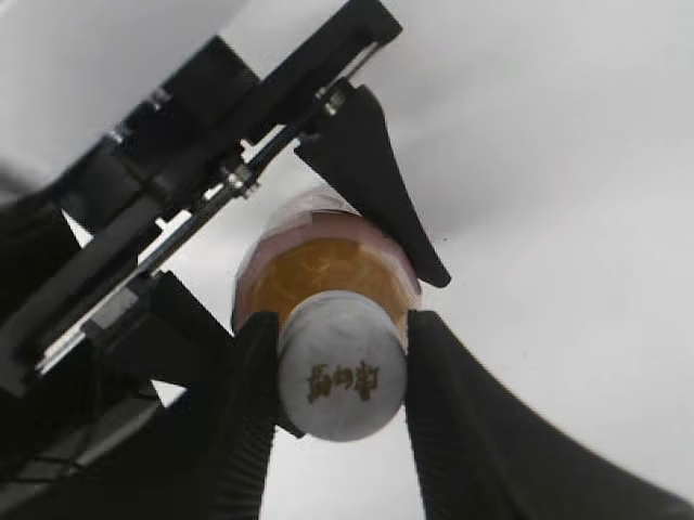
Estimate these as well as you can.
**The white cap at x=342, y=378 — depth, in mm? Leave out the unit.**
114

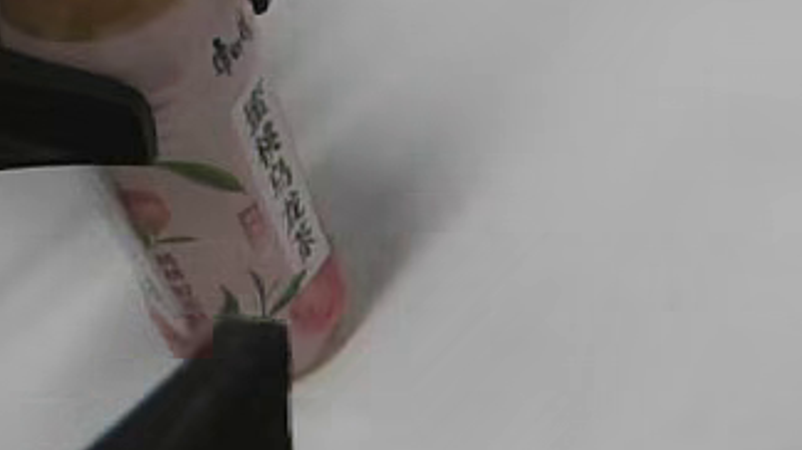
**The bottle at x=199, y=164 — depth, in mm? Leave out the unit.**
340

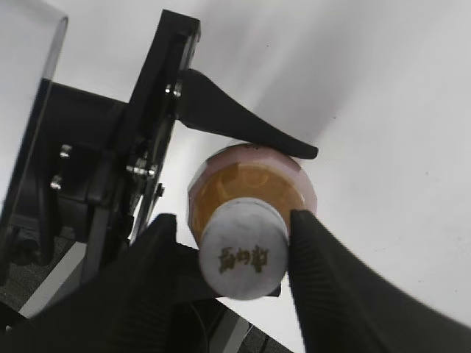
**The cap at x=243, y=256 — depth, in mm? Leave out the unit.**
115

